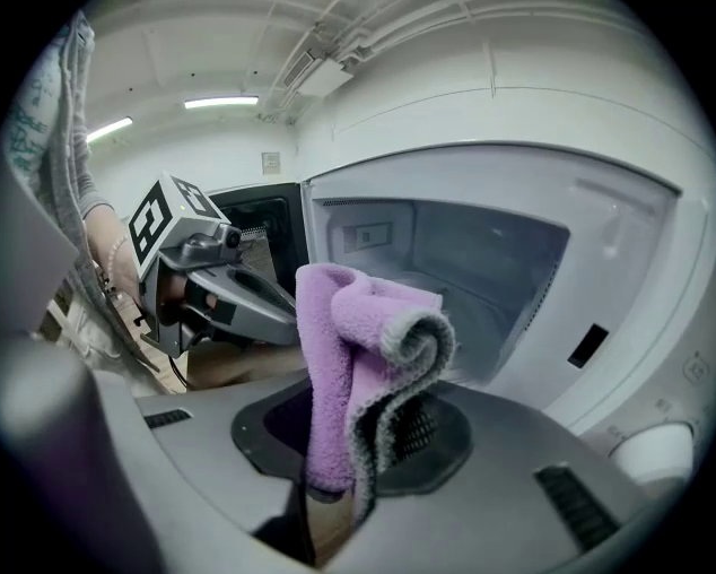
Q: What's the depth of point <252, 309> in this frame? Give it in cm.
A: 11.0 centimetres
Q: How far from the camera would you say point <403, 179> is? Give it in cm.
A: 10.3 centimetres
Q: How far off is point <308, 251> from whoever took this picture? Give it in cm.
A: 28.8 centimetres
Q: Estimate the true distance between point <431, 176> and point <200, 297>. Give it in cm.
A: 18.1 centimetres
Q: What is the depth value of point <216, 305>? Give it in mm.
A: 103 millimetres
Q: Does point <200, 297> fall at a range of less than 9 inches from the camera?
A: Yes
